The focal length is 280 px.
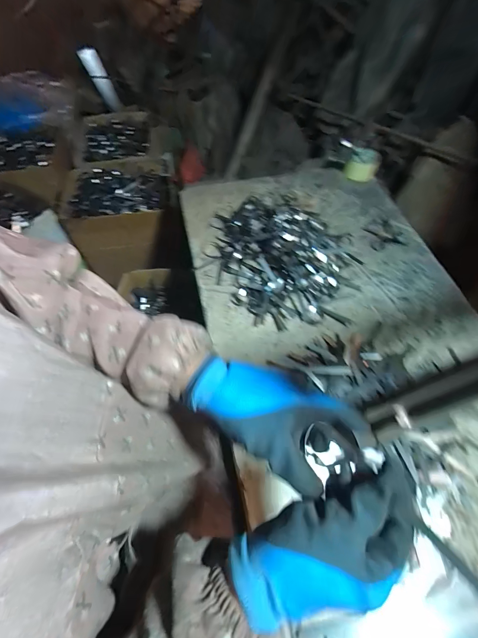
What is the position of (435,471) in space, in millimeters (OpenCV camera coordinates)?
(280, 218, 402)

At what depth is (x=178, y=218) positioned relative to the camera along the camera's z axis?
3.395ft

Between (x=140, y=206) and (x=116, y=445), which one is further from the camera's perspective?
(x=140, y=206)

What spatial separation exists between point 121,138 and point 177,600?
1537mm

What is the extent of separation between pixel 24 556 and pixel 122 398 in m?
0.116

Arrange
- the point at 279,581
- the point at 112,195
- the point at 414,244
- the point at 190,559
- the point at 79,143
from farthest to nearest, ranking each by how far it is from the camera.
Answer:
1. the point at 79,143
2. the point at 112,195
3. the point at 414,244
4. the point at 190,559
5. the point at 279,581

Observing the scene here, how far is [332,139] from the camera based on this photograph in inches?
60.68

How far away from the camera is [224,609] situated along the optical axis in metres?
0.189

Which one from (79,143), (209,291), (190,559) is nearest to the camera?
(190,559)

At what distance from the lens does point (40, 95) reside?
54.45 inches

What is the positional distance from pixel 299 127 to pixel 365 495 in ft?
7.132

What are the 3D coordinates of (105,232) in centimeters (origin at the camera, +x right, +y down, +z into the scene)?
(-50.2, -32.4, 105.6)

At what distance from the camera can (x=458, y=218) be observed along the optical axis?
4.368 feet

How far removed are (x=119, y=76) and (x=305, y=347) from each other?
2.138 meters

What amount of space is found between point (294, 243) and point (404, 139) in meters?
1.367

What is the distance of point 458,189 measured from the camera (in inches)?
51.38

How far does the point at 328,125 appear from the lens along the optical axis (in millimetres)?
1719

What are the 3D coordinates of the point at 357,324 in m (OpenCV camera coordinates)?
(0.238, 0.010, 0.568)

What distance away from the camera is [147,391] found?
0.262 metres

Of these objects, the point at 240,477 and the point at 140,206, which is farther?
the point at 140,206

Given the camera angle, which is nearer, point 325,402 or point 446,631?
point 325,402

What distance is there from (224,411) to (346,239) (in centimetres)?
57.6

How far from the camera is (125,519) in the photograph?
10.54 inches
